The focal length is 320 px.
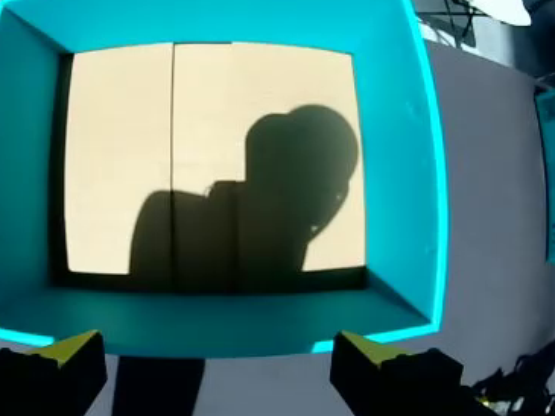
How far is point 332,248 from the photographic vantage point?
0.350 meters

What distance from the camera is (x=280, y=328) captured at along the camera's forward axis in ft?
0.782

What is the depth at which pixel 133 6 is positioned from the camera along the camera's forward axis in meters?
0.236

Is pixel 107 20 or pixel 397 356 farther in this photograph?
pixel 107 20

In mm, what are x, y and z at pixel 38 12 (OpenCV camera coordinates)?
(-214, -191, 199)

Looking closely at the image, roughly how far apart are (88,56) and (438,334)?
0.572m

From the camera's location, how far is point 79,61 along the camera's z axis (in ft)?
0.975

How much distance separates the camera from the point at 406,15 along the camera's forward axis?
226 mm

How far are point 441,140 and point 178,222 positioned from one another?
10.19 inches

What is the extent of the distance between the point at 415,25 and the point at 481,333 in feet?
1.422

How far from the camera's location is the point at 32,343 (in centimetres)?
16.9

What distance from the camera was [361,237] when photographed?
357 millimetres

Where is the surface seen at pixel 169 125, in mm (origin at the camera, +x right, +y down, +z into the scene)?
(-112, -89, 318)

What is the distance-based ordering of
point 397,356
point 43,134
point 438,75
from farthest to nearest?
point 438,75 > point 43,134 > point 397,356

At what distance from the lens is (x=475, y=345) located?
0.400m

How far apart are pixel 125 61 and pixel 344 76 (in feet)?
0.834

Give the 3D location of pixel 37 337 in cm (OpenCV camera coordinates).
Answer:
(-16.9, 9.5, 17.0)

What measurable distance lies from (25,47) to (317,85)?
1.049 feet

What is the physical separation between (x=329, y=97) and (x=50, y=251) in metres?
0.362

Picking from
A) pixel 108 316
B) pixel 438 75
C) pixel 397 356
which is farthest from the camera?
pixel 438 75

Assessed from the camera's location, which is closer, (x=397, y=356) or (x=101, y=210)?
(x=397, y=356)

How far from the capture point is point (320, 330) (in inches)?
9.21

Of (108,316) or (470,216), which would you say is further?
(470,216)
